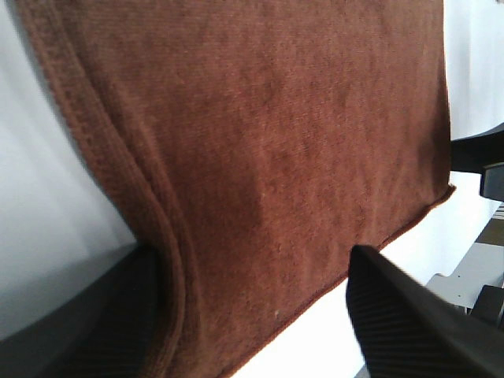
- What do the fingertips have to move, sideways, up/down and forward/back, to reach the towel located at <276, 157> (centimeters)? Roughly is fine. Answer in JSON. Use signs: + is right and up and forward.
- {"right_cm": 1, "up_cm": 2, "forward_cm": 4}
